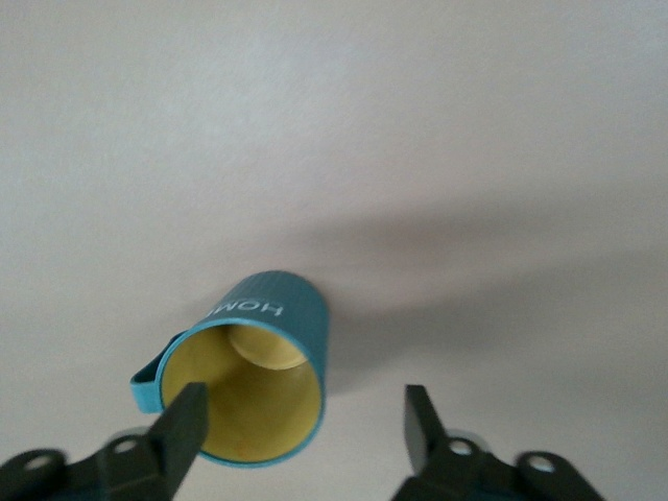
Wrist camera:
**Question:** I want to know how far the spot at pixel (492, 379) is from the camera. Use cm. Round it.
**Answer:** 30 cm or so.

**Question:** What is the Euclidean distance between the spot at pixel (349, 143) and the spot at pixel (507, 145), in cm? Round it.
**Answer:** Best guess: 10 cm.

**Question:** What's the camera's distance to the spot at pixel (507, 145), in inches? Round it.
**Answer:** 10 in or so.

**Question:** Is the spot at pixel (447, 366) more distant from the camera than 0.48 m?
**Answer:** no

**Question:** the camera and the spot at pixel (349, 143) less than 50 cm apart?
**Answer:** yes

